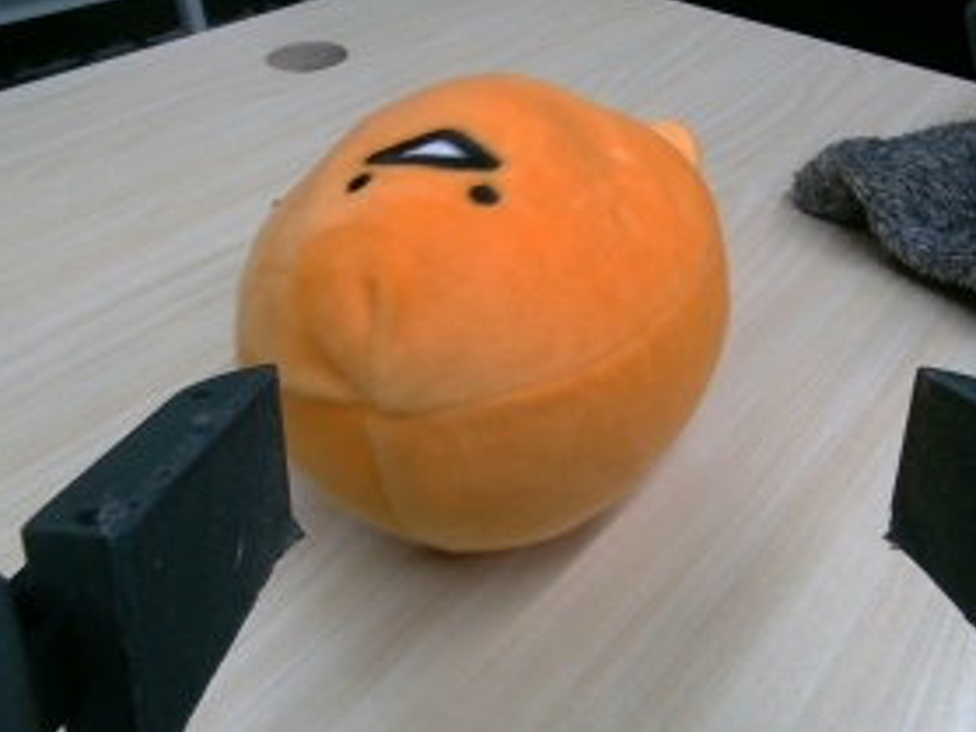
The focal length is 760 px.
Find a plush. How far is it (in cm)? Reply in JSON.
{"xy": [484, 309], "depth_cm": 14.3}
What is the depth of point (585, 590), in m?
0.204
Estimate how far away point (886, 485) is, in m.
0.231
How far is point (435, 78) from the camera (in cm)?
44.6
